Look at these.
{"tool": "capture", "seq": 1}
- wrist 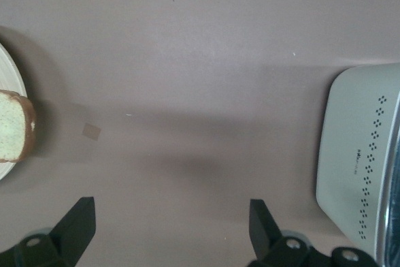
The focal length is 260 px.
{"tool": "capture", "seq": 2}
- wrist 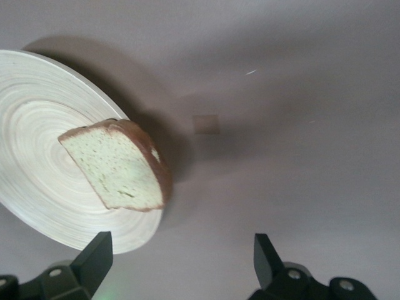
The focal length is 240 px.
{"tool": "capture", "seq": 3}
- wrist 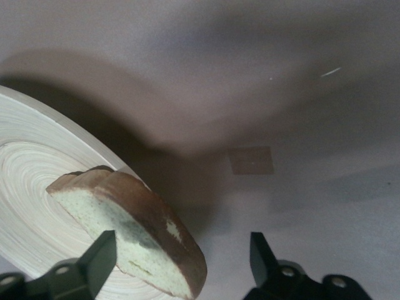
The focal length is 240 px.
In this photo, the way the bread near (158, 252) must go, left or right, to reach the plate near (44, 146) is left.
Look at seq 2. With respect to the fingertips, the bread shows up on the left side of the frame.
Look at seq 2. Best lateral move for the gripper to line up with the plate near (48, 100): left.
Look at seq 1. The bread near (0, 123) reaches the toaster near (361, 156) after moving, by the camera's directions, 50.9 cm right, 3.4 cm down and 10.0 cm back.
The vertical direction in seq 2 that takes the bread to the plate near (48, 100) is up.
